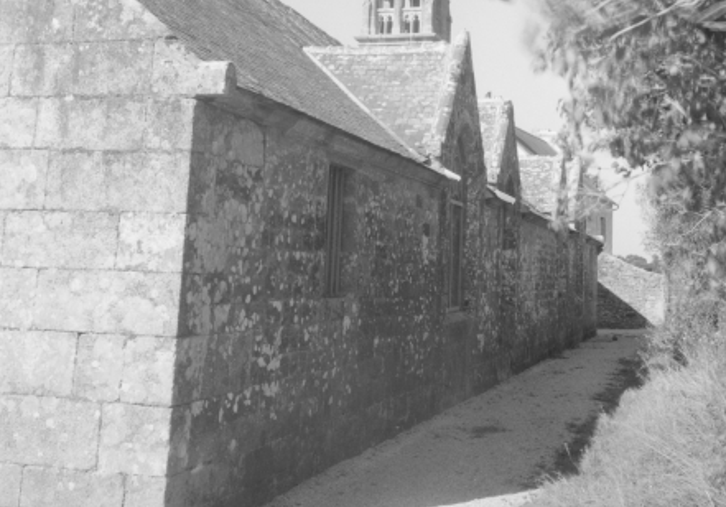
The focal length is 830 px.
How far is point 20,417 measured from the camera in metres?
6.07

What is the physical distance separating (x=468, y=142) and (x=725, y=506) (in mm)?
8436

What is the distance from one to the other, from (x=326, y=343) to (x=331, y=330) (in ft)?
0.53

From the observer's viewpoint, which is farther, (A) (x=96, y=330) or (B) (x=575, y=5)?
(A) (x=96, y=330)

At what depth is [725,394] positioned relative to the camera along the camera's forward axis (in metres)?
7.11

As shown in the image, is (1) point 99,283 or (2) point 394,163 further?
(2) point 394,163

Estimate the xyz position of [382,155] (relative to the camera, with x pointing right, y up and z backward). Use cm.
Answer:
(22, 104, -885)

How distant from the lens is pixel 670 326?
43.2ft

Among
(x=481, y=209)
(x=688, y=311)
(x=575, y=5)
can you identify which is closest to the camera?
(x=575, y=5)

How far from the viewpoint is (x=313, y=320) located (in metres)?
7.85

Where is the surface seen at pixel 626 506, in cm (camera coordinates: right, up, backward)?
(181, -174, -549)

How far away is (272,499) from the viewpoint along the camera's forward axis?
709cm

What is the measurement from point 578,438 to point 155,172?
6329 mm

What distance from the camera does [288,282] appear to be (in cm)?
734

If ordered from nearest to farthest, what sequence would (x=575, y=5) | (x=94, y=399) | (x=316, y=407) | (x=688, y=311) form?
(x=575, y=5), (x=94, y=399), (x=316, y=407), (x=688, y=311)

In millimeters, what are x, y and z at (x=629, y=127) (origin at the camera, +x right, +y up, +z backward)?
(1018, 481, -3084)

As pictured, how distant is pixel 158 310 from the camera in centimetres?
580

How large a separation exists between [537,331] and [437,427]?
8622 mm

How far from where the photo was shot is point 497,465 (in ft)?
28.3

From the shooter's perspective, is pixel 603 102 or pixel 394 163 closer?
pixel 603 102

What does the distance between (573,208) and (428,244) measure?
8.16m

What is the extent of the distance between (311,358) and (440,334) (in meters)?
4.27

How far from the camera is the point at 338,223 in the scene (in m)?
8.55
